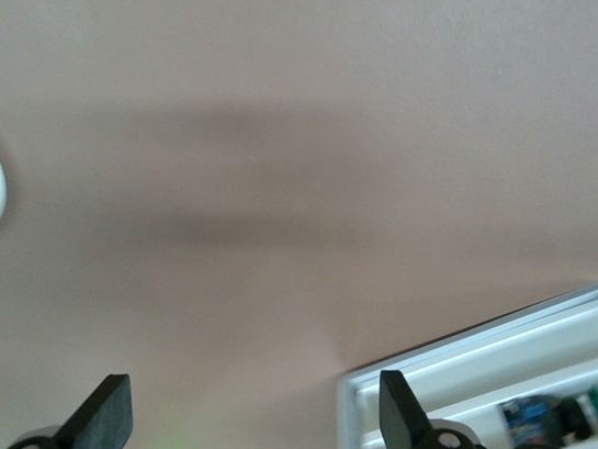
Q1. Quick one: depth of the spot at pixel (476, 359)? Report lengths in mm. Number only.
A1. 422

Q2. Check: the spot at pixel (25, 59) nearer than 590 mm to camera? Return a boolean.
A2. True

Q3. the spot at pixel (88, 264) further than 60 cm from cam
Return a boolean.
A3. False

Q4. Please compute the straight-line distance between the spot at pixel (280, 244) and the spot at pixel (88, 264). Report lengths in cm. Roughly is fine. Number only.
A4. 21

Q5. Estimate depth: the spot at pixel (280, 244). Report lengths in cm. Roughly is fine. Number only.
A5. 42

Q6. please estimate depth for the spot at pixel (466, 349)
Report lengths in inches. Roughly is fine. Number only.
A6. 17

